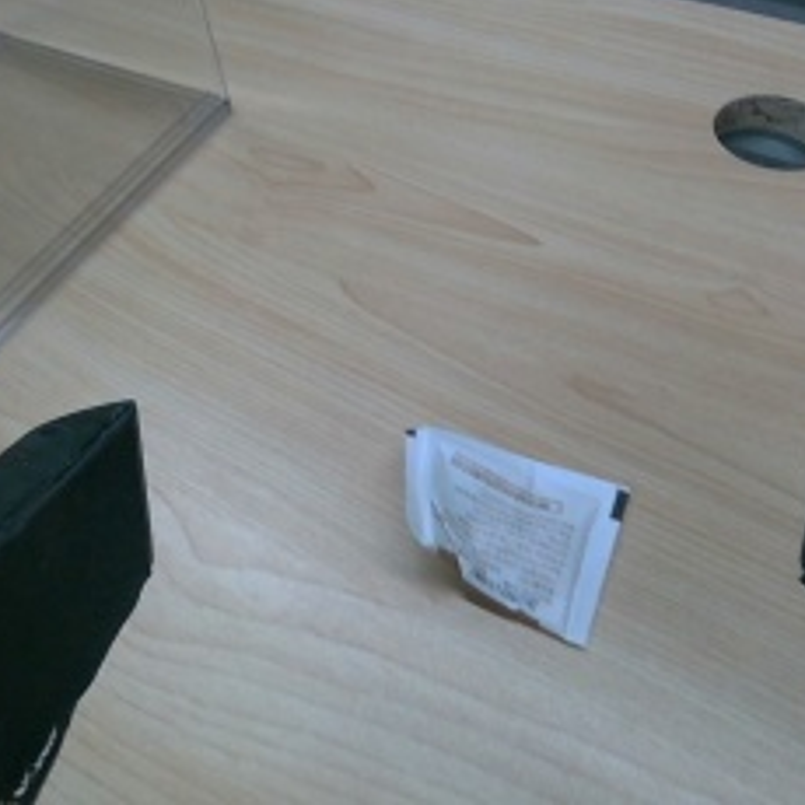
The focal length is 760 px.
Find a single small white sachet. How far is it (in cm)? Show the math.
Location: (512, 530)
Edges: (403, 500), (605, 568)
Apparent size = √((605 − 403)² + (568 − 500)²) = 213 px
Real size ≈ 6.0 cm
Depth = focal length × real size / apparent size = 760 × 6.0 / 213 = 21.4 cm
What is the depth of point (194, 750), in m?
0.192
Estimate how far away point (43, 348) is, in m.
0.270
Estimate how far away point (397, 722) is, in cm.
19.3
